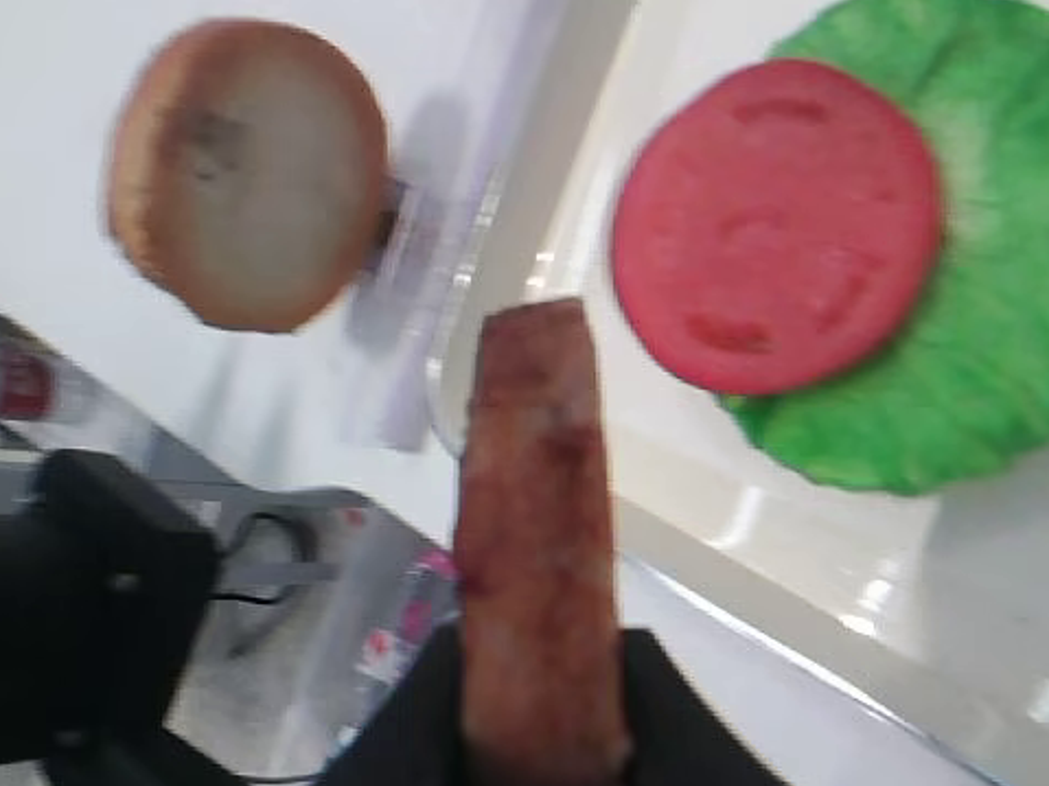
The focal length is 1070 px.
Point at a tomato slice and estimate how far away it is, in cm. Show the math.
Position in the image: (778, 215)
Edge pixels: (637, 335), (916, 127)
Size in pixels = sqrt((916 - 637)^2 + (335 - 127)^2) = 348 px
Actual size: about 8.1 cm
Depth = focal length * actual size / size in pixels = 1070 * 8.1 / 348 = 24.9 cm
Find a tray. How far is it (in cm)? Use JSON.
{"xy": [1034, 616], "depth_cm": 25.6}
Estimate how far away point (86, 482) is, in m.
0.450
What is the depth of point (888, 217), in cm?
25.2
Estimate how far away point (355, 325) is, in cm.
38.7
